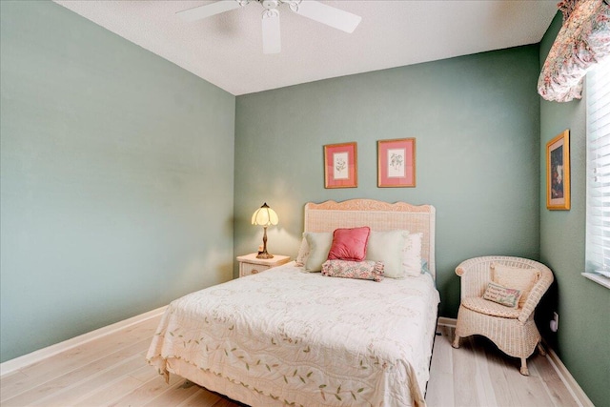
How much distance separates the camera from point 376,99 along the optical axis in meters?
3.54

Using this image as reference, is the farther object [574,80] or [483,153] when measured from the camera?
[483,153]

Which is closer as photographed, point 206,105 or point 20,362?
point 20,362

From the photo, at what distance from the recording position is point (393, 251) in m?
2.77

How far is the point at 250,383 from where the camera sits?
1.64 m

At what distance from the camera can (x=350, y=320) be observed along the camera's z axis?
166 centimetres

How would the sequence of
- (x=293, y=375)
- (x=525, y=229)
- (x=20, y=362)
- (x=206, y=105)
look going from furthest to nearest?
(x=206, y=105)
(x=525, y=229)
(x=20, y=362)
(x=293, y=375)

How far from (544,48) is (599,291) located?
2.18 meters

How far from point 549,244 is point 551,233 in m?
0.12

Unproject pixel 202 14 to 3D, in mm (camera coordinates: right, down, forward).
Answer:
(-709, -1305, 2107)

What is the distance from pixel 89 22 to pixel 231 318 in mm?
2865

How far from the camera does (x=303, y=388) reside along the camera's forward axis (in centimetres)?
149

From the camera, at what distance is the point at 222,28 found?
274 cm

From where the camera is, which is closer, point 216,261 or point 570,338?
point 570,338

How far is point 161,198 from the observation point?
3373 millimetres

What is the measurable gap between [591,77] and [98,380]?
3.82m

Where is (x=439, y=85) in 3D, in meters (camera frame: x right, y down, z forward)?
(1.44, -1.26, 3.25)

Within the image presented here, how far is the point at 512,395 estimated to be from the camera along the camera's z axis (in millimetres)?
1986

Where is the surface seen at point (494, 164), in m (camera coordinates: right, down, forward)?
(1.87, -0.39, 3.02)

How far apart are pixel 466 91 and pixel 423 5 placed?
1130mm

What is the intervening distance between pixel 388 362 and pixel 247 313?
32.9 inches

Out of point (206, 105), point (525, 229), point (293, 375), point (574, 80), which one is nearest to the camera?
point (293, 375)

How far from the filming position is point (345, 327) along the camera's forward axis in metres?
1.57
